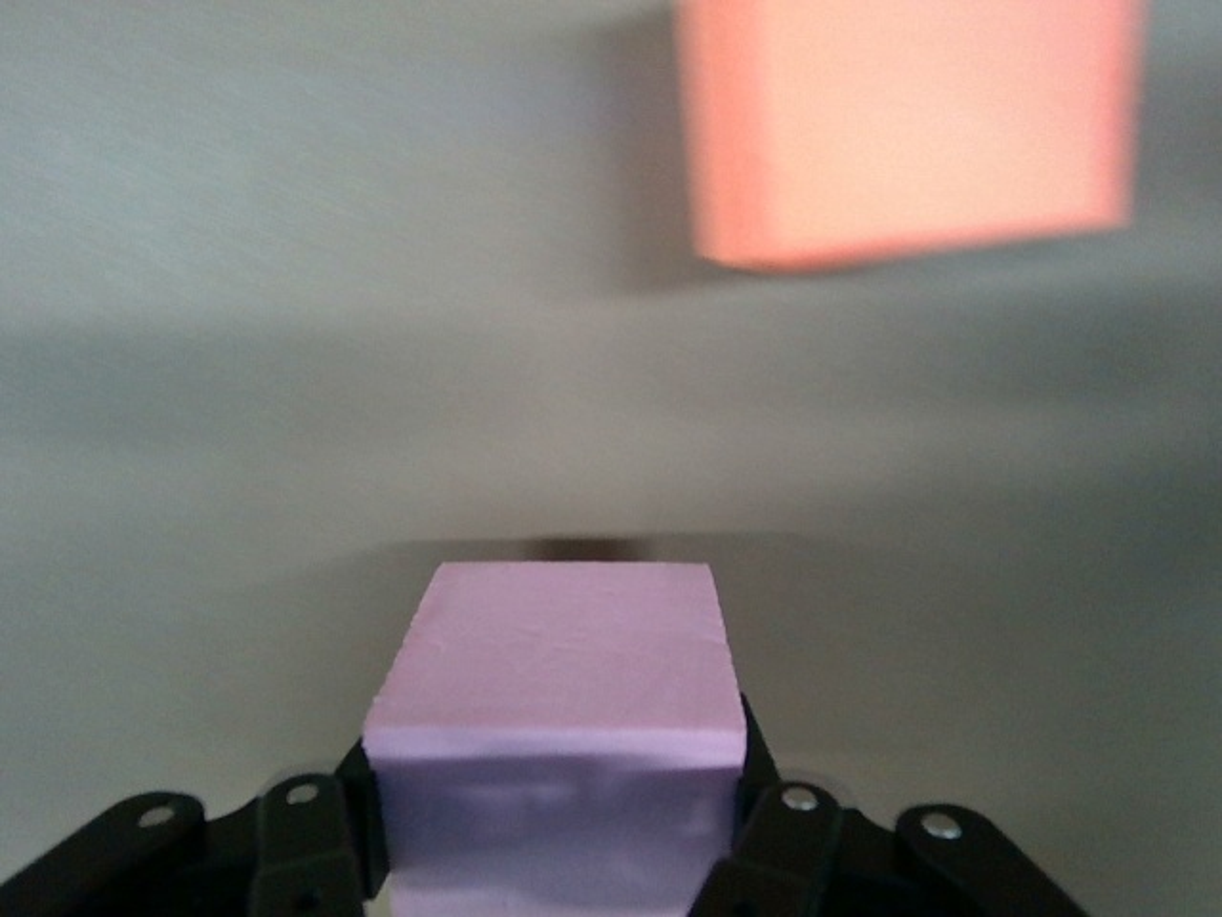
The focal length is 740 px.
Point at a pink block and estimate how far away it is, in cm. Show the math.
Location: (558, 734)
Edge pixels: (363, 740), (743, 740)
Span in the image = 743 − 363 = 380 px
Real span ≈ 5.9 cm
Distance = focal length × real span ÷ span in the image = 740 × 5.9 ÷ 380 = 11.5 cm
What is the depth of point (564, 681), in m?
0.125
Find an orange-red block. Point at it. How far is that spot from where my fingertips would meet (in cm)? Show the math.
Where the fingertips would meet: at (570, 746), depth ≈ 16.4 cm
Orange-red block: at (863, 128), depth ≈ 11.6 cm
Forward = object depth − fingertip depth = 11.6 − 16.4 = -4.8 cm
Right of the fingertips ≈ 4.9 cm
Down from the fingertips ≈ -11.6 cm
Distance = √(forward² + right² + down²) = √((-4.8)² + 4.9² + (-11.6)²) = 13.5 cm
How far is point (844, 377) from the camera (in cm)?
18.8
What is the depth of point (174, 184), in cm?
17.2
